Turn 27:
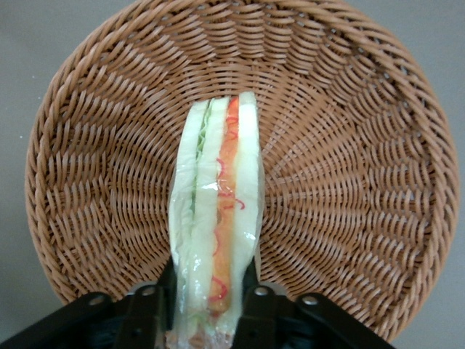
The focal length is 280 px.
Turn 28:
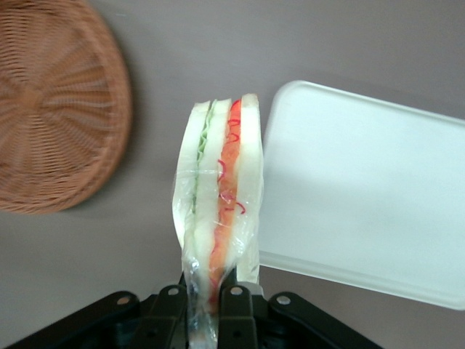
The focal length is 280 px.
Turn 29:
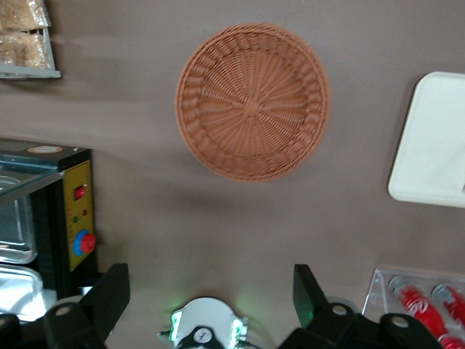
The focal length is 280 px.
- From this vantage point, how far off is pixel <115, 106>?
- about 60.8 cm
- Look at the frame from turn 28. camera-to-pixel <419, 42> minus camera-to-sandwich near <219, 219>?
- about 21.4 cm
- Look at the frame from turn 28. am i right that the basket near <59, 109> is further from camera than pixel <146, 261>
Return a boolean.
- false
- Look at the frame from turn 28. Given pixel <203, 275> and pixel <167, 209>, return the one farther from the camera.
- pixel <167, 209>
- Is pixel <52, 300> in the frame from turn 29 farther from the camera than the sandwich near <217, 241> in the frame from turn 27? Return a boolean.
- true
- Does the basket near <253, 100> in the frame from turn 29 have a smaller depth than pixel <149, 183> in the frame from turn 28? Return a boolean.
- false
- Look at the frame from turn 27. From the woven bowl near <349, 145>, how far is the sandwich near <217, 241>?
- about 14.0 cm
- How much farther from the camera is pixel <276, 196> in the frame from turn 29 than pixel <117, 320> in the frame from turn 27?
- 53.9 cm
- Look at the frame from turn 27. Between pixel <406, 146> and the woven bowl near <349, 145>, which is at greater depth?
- the woven bowl near <349, 145>
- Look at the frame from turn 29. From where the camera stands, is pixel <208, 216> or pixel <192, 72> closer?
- pixel <192, 72>
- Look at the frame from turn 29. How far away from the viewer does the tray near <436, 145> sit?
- about 58.7 cm
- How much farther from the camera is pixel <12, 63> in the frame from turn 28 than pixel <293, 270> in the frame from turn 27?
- 12.3 cm
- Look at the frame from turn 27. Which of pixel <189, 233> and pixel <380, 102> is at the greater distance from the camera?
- pixel <380, 102>
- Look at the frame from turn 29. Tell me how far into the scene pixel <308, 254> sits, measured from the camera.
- about 68.5 cm
